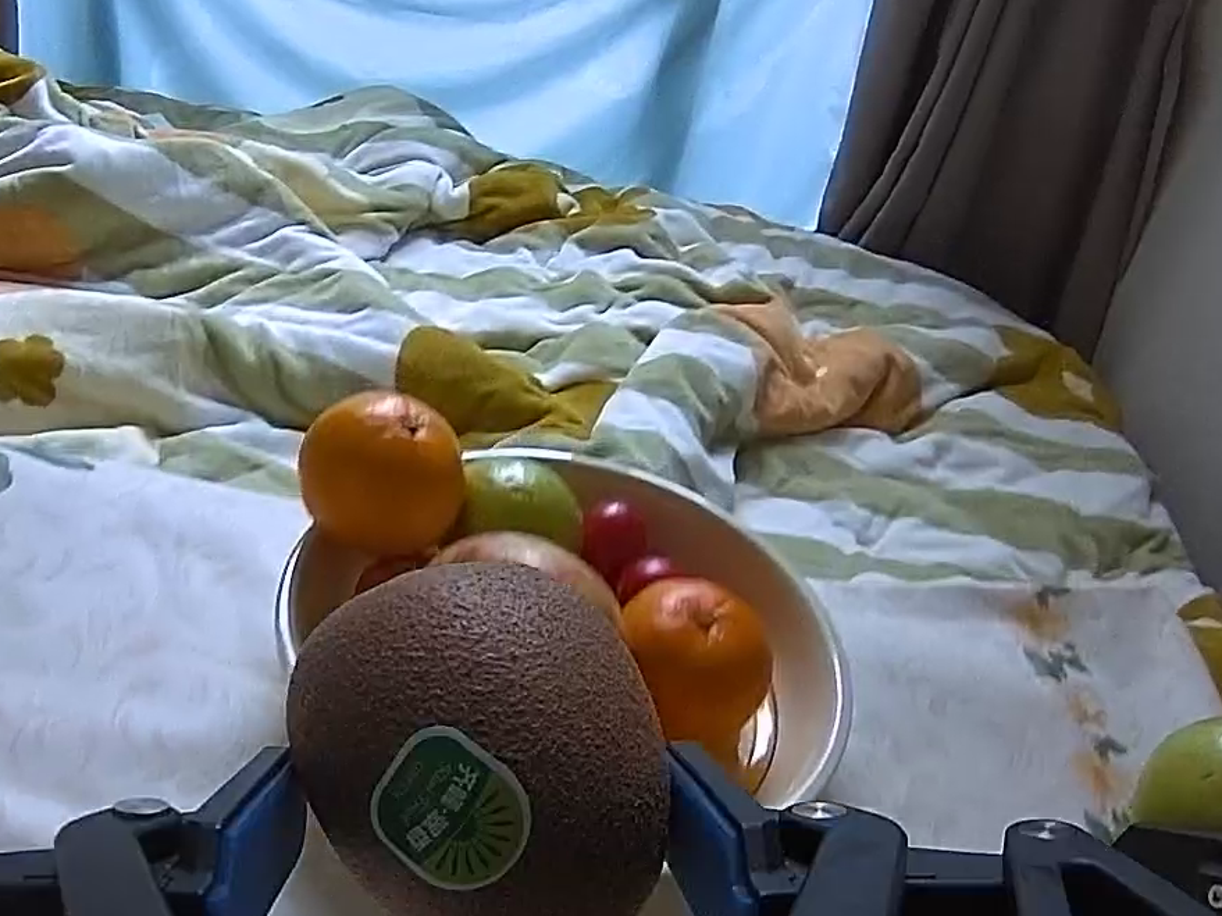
If the image were displayed upside down on a monitor, which of the kiwi or the small orange at (378, 460) would a viewer see further up the screen?
=> the kiwi
Flicking between left and right images of a stereo camera here, which would appear to jump more: the small orange at (378, 460) or the kiwi?
=> the kiwi
Considering only the kiwi and the small orange at (378, 460), is the small orange at (378, 460) in the background or the foreground?
=> the background
Does the right side of the frame lie nearer to the bowl at (795, 737) than the left side does?
=> yes
Scanning sideways across the image, starting from which edge, left or right, would the bowl at (795, 737) turn up sooner?
=> right
